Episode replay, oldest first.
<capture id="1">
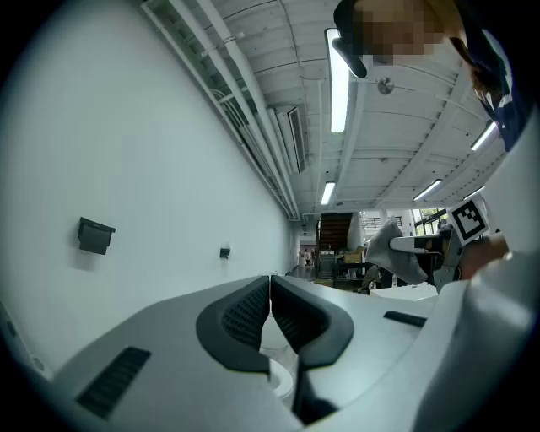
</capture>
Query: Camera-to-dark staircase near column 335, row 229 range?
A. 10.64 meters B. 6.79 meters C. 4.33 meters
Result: C.
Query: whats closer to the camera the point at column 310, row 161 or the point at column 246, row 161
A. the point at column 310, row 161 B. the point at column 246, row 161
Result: B.
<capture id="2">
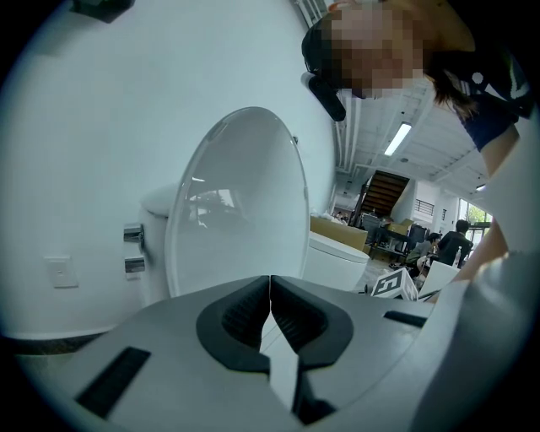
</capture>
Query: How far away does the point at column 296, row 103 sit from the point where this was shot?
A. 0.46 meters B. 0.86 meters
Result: B.
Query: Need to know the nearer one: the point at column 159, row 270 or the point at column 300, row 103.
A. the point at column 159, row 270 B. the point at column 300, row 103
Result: A.
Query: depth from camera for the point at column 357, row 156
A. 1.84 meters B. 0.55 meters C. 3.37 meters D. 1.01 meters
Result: C.
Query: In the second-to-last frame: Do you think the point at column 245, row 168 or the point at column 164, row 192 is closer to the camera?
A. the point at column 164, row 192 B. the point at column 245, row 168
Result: A.
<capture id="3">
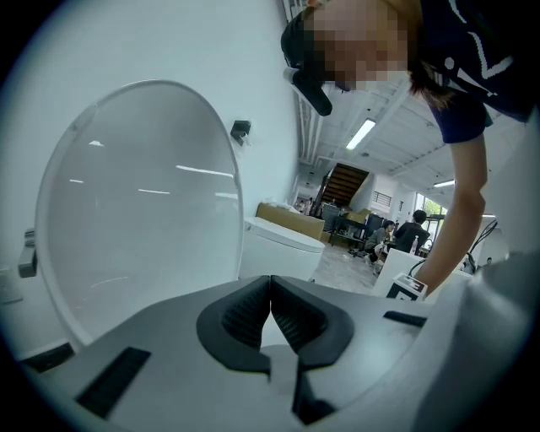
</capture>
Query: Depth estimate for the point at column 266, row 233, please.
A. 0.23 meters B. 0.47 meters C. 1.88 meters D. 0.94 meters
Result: D.
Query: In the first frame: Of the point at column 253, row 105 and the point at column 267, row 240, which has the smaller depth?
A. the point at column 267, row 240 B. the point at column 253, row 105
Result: B.
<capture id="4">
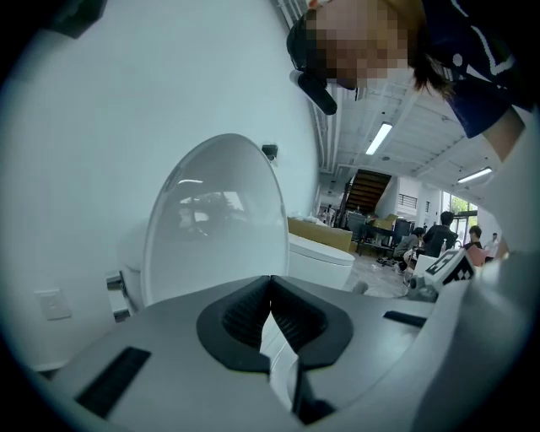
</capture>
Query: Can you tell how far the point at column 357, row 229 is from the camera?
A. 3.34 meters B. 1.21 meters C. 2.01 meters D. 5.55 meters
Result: A.
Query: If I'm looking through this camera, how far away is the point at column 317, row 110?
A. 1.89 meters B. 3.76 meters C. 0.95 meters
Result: A.
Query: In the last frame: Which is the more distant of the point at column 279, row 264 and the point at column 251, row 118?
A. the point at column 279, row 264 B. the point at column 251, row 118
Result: B.
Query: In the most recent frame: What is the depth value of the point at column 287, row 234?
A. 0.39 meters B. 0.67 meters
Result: A.
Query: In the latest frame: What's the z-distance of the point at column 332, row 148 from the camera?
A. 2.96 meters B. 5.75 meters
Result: A.
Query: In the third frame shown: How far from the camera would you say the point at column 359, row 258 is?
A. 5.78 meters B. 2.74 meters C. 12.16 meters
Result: B.
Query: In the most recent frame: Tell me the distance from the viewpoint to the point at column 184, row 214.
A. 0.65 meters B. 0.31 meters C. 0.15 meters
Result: C.
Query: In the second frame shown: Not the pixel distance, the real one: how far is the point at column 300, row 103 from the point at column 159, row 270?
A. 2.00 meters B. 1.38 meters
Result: B.
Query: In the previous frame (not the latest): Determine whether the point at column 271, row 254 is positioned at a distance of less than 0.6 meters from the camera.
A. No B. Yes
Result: A.
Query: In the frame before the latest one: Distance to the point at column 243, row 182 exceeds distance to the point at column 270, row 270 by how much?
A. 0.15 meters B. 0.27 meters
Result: A.
